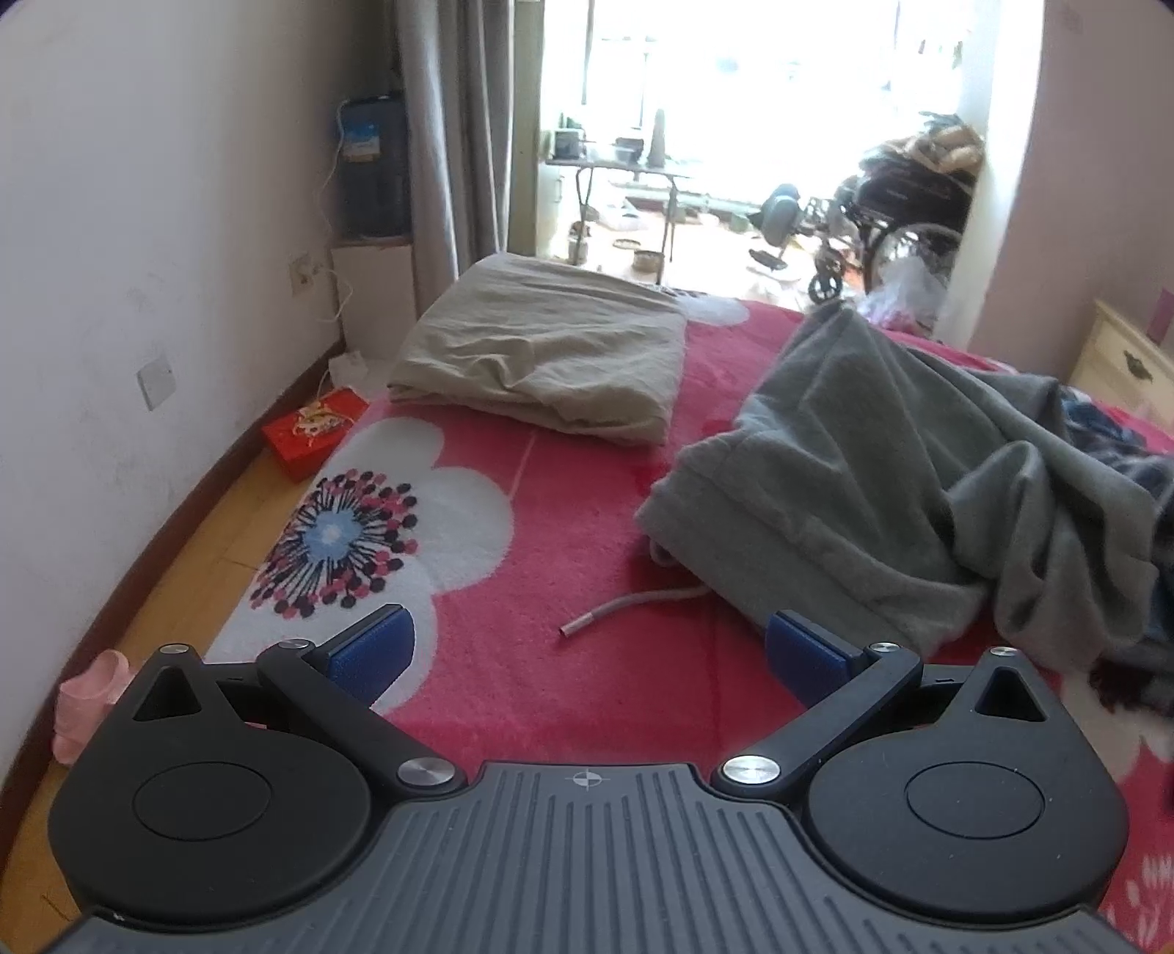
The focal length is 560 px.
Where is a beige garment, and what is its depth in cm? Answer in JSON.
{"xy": [556, 346], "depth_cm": 39.2}
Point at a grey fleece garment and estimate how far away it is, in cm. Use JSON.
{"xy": [882, 488], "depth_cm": 28.3}
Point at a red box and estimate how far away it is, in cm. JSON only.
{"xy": [307, 435], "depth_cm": 123.8}
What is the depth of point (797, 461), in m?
0.27
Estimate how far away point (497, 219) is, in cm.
150.5
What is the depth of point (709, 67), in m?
2.33
